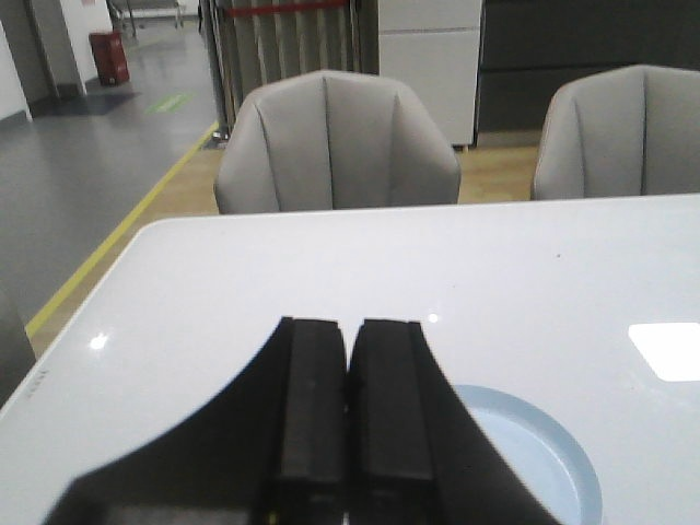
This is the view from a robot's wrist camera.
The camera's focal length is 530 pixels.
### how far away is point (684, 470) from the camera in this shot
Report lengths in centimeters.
Looks like 42.3cm.

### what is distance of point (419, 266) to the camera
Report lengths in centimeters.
Maybe 72.2cm.

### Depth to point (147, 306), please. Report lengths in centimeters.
Its depth is about 67.0cm.

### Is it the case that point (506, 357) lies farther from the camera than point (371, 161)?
no

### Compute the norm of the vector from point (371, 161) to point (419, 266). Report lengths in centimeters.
The distance is about 46.4cm.

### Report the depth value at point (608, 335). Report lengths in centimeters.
57.5cm from the camera.

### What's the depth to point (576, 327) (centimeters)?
It's roughly 58.9cm from the lens.

